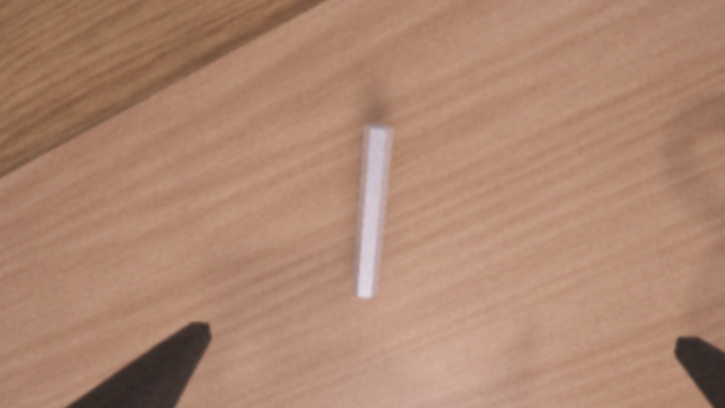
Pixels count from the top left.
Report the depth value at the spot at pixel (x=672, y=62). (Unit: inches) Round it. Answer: 5 in.
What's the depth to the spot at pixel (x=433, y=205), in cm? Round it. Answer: The spot at pixel (x=433, y=205) sits about 16 cm away.
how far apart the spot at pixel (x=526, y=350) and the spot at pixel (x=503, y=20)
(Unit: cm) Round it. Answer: My estimate is 12 cm.
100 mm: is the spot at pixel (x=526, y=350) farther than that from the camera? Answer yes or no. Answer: yes
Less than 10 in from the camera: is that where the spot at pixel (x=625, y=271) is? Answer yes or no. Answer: yes
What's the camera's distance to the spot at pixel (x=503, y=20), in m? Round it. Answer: The camera is 0.13 m from the spot at pixel (x=503, y=20).
